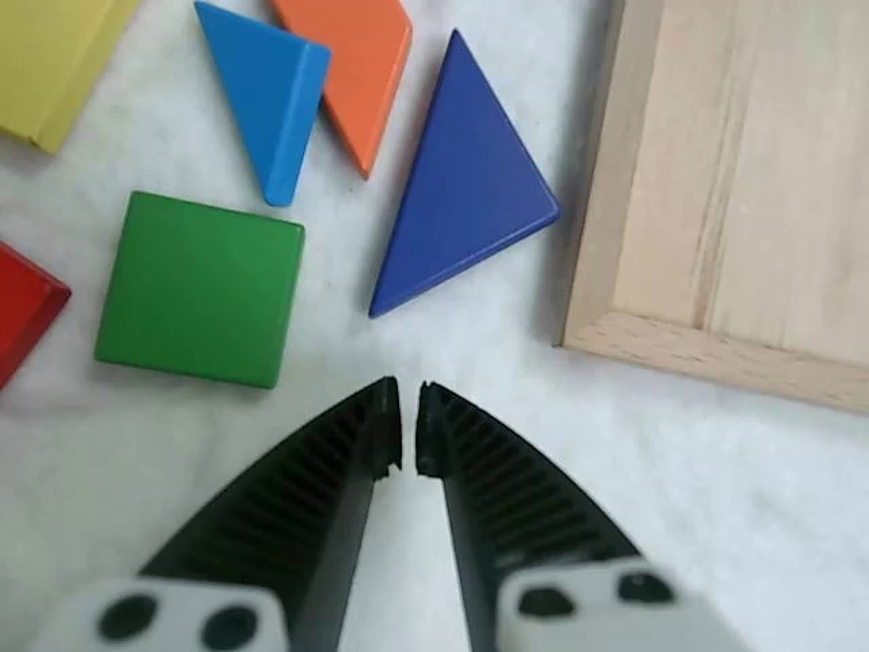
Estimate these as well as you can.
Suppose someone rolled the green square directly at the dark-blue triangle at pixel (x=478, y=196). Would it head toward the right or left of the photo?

Right

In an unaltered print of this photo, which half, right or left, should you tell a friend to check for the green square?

Left

